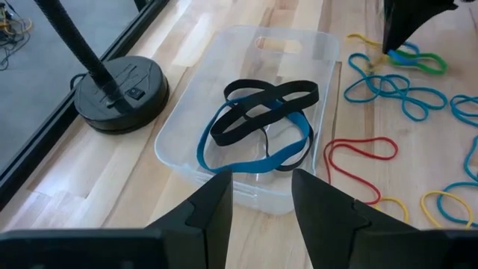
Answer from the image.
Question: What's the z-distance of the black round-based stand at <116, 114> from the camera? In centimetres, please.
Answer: Approx. 30.6 cm

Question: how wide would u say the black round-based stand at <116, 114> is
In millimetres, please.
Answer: Approx. 117 mm

